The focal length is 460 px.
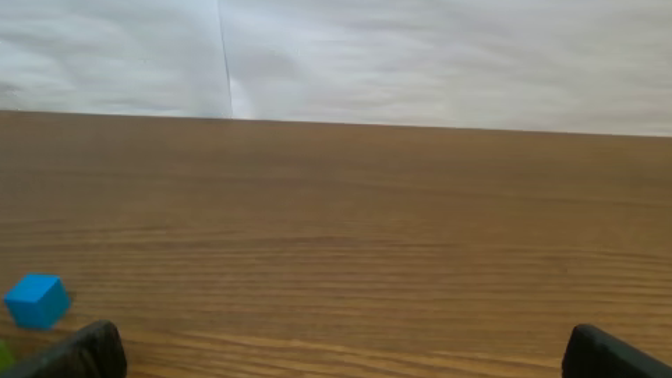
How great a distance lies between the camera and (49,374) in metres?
0.078

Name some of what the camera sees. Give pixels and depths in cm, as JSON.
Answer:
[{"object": "blue cube", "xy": [35, 301], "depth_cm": 31.5}]

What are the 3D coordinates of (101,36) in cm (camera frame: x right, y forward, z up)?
(-31.8, 62.9, 20.6)

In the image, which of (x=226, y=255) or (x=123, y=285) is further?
(x=226, y=255)

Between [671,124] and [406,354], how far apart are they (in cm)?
52.5

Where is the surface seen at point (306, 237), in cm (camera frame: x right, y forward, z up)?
(-2.7, 41.7, -4.5)

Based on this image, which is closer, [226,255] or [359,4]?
[226,255]

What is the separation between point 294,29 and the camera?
590 mm

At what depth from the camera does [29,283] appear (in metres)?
0.329

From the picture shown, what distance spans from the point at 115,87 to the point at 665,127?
75.8 centimetres

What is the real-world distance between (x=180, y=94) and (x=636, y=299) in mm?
593

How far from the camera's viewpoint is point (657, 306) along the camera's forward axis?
0.336 meters

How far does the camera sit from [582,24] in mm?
541

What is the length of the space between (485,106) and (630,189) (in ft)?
0.668

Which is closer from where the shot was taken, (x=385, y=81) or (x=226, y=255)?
(x=226, y=255)

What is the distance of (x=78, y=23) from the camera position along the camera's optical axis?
0.623 m

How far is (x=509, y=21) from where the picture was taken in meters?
0.551

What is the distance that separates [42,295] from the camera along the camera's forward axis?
0.320 meters
